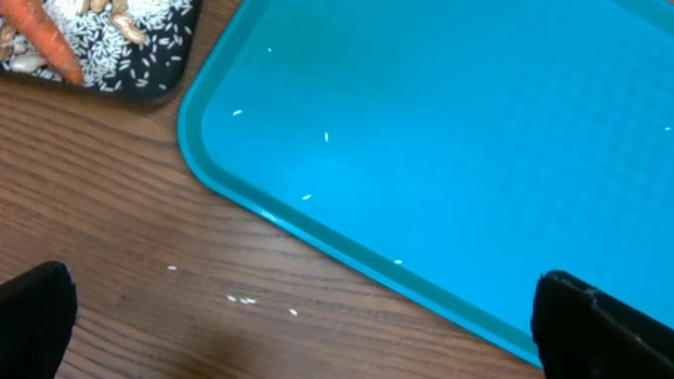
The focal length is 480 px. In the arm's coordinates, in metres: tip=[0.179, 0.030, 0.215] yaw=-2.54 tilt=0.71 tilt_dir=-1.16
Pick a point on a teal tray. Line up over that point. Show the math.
Teal tray: pixel (490, 124)
Spot straight below the gripper: (247, 253)
Offset right in the image: about 0.174 m
Offset up in the image: about 0.093 m
Image right, in the arm's axes = (cos(yaw), sin(yaw)) = (cos(-2.54), sin(-2.54)) = (-0.824, -0.566)
Image up, in the arm's axes = (-sin(yaw), cos(yaw)) = (0.566, -0.824)
Move = offset right * image right + offset up * image up = 0.174 * (-0.824, -0.566) + 0.093 * (0.566, -0.824) = (-0.091, -0.175) m
Goal = tip + move = (0.179, 0.030) + (-0.091, -0.175) = (0.088, -0.145) m
Distance to move = sqrt((-0.091)^2 + (-0.175)^2) = 0.197 m
Lined up to begin with (within 0.02 m)? 0.197 >= 0.02, so no
